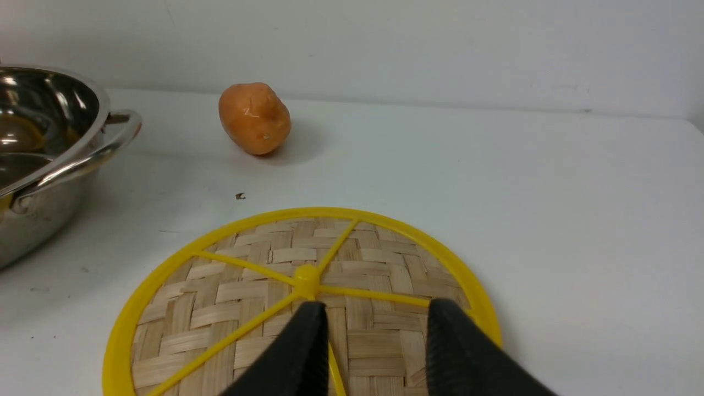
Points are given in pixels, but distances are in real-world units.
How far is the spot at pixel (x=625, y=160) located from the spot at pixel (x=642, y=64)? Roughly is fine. ~12 centimeters
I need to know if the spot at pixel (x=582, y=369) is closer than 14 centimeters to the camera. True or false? false
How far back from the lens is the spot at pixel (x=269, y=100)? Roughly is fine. ~45 centimeters
